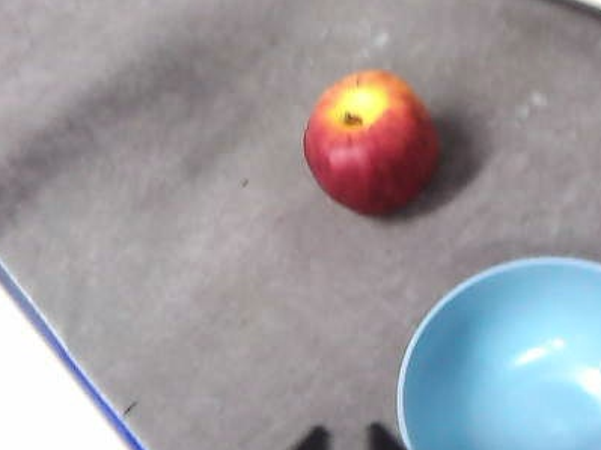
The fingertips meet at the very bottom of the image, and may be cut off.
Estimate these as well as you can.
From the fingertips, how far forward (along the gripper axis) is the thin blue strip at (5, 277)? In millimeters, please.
344 millimeters
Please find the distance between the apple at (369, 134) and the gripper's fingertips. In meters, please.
0.25 meters
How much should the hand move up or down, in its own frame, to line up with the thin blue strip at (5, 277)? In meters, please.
down by 0.10 meters
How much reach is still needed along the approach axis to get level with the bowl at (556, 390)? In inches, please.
7 inches
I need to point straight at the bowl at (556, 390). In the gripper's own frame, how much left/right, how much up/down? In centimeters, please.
right by 10 centimeters, down by 9 centimeters
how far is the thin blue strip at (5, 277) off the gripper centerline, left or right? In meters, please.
left by 0.24 meters
